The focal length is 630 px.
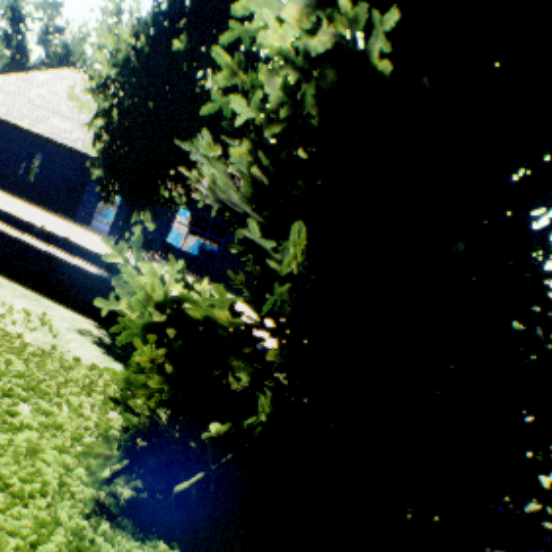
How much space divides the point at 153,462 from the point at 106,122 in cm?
909

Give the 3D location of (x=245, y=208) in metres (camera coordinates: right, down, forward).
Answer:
(-0.34, -0.61, 6.01)

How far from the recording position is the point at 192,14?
1160 centimetres

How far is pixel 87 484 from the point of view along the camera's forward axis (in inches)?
192

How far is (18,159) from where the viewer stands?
33.0 m

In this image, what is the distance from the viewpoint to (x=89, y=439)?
5789mm

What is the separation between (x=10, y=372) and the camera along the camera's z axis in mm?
6674

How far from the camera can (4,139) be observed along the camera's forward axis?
33041 millimetres

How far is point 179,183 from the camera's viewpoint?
39.5 feet

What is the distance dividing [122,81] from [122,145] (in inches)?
72.6

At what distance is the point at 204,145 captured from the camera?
6.46m

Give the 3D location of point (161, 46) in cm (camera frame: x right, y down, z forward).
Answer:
(-222, -421, 1198)

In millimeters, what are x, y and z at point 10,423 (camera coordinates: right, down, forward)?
(-2456, 1352, 5330)

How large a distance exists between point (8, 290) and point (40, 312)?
0.99 meters

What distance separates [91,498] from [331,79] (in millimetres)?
3752

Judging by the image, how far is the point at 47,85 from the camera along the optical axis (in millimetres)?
36174
